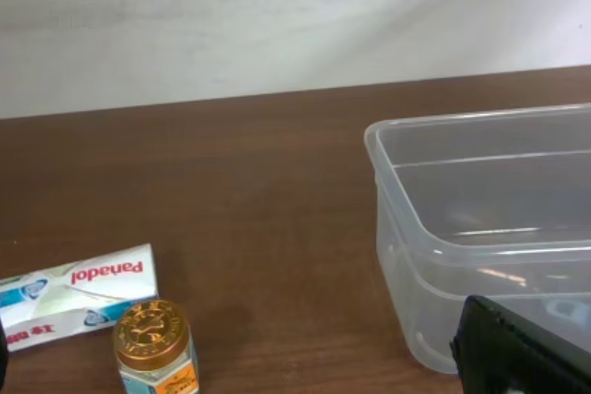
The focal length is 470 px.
What up/down adjustment of the end effector, in its own frame, centers it on the small gold-lidded jar at (152, 338)?

Jog 0.115 meters down.

How much lateral travel brings the tool tip in line with the small gold-lidded jar at (152, 338)?

My estimate is 0.042 meters to the left.

Tell me whether the container at (536, 198) is left or right of the end effector.

Going by the photo, right.

How much approach distance remains between the fingertips and the container at (536, 198)?

About 0.209 meters.

Project the fingertip-to-small gold-lidded jar at (152, 338) vector onto the approach axis: how long is it?

Approximately 0.103 meters.

